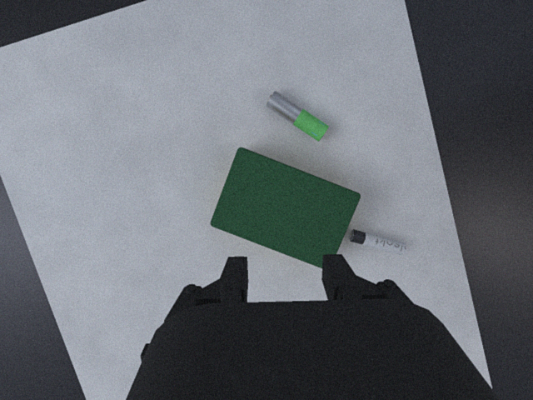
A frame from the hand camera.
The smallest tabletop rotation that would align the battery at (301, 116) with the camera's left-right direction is 33 deg.
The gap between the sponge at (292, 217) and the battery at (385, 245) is 1.1 centimetres.
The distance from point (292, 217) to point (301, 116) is 7.7 centimetres.
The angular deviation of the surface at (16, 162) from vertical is 90 deg.
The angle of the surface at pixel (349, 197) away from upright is 90 deg.
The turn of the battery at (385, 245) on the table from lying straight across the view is 15 deg.
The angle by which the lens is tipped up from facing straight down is 7 deg.
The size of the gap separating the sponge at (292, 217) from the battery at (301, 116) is 2.6 centimetres.
